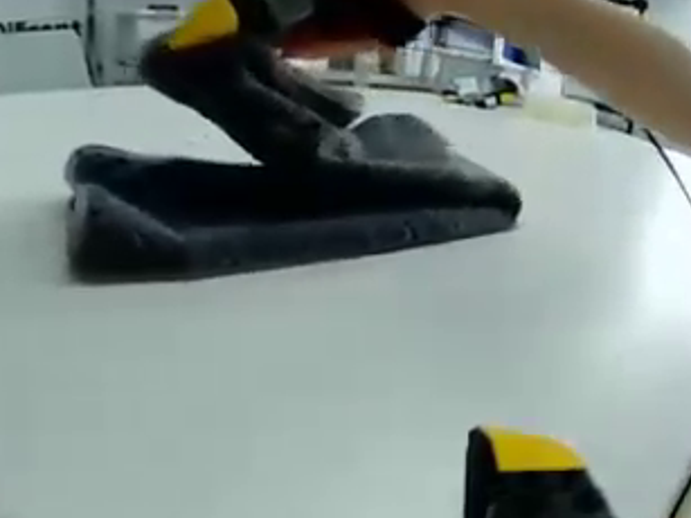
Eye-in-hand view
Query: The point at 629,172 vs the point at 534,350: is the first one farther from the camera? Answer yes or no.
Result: Yes
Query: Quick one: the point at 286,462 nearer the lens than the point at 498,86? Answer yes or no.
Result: Yes
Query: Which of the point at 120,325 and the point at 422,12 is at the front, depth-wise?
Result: The point at 120,325
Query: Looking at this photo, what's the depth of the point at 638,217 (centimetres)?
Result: ~56 centimeters
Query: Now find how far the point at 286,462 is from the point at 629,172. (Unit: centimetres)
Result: ~99 centimeters
